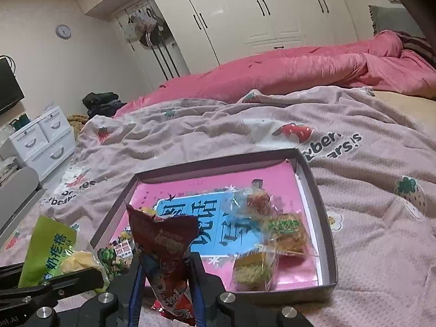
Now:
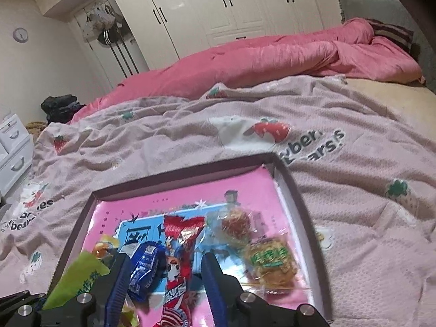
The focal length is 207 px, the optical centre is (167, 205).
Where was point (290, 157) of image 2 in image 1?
[311, 155]
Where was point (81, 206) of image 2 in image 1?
[122, 186]
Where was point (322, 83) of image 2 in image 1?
[348, 93]
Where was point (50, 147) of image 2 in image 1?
[94, 137]
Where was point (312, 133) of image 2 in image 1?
[331, 135]
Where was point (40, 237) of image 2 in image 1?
[81, 210]
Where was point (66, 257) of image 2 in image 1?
[106, 224]
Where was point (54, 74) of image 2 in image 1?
[96, 72]
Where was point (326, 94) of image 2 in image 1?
[350, 103]
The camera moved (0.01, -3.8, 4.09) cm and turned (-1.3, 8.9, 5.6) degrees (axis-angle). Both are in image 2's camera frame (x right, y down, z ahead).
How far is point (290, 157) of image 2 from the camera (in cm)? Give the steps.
Same point in image 1: (311, 155)
Lens distortion: too large to triangulate
Depth: about 26.6 cm
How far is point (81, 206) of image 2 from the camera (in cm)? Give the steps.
Same point in image 1: (122, 186)
Lens distortion: too large to triangulate
Depth: about 37.3 cm
